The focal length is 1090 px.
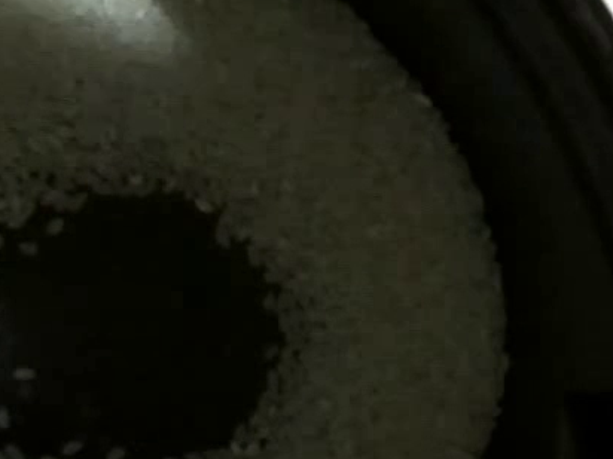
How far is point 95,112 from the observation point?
207 millimetres

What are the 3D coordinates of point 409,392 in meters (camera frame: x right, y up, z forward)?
(0.020, -0.031, 0.206)

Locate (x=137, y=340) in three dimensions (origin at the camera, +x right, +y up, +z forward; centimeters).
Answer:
(-3.2, -2.2, 21.6)

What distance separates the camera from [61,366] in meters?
0.218

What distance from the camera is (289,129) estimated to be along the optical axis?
7.97 inches

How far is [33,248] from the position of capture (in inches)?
8.43

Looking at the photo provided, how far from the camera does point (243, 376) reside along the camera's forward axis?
8.41 inches

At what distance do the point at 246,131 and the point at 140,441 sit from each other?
0.214 feet

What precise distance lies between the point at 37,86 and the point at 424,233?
0.243ft

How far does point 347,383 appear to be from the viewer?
0.686 ft

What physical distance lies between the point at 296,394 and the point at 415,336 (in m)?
0.026

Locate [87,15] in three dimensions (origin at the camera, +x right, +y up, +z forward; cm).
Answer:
(-3.7, 3.7, 20.1)

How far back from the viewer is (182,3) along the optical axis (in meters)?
0.198

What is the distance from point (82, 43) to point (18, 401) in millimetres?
70

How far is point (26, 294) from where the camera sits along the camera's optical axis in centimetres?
21.6

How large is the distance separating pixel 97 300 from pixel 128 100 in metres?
0.039

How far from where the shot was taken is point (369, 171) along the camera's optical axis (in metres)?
0.201
